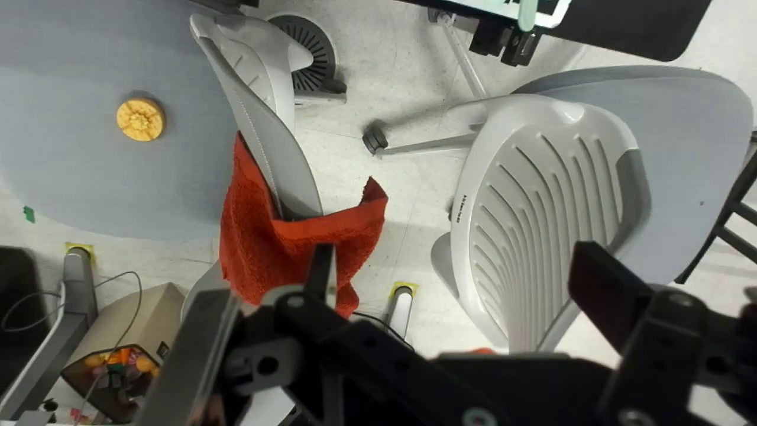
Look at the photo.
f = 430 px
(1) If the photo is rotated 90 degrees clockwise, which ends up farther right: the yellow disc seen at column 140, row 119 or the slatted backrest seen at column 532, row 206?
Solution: The yellow disc.
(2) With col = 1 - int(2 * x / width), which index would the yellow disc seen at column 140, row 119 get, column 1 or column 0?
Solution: Column 1.
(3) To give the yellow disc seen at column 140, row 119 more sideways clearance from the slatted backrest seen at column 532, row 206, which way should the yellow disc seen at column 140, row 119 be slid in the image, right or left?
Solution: Left.
